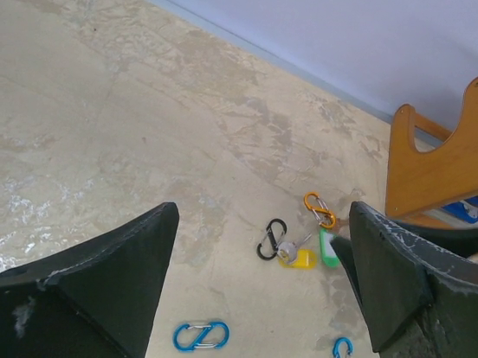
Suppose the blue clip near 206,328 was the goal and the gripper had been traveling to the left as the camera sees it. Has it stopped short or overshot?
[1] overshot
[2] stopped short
2
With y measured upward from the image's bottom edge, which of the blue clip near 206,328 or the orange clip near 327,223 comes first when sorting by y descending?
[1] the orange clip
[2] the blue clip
1
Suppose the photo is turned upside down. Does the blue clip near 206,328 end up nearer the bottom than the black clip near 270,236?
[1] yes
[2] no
2
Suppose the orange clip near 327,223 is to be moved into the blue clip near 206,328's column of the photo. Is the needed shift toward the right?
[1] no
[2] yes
1
